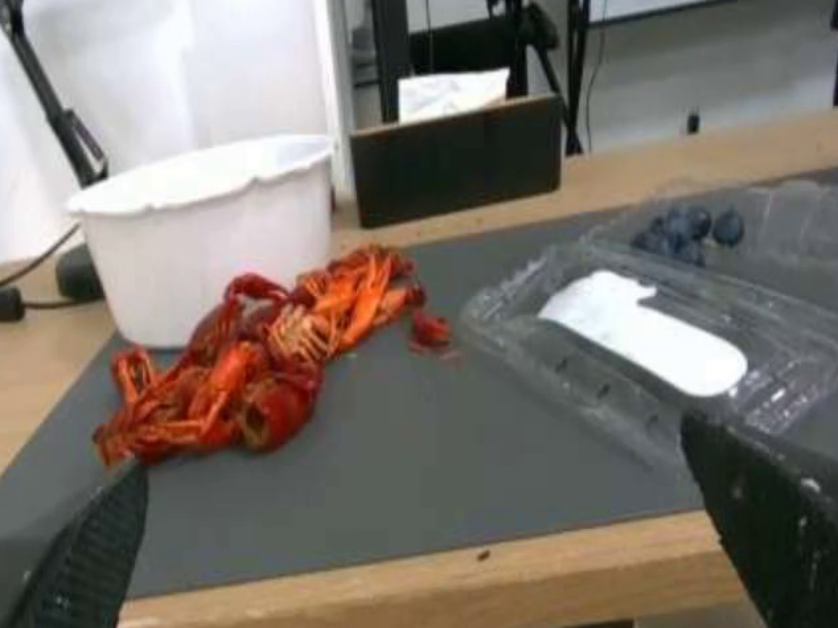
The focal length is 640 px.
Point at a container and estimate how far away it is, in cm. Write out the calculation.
Pixel: (183, 224)
Edges: (100, 281), (330, 185)
Apparent size = sqrt((330 - 100)**2 + (281 - 185)**2) = 249 px
Actual size ~ 18.7 cm
Distance from the camera = focal length * actual size / apparent size = 640 * 18.7 / 249 = 48.1 cm
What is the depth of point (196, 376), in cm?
36.3
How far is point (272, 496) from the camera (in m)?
0.320
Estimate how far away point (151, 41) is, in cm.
81.0
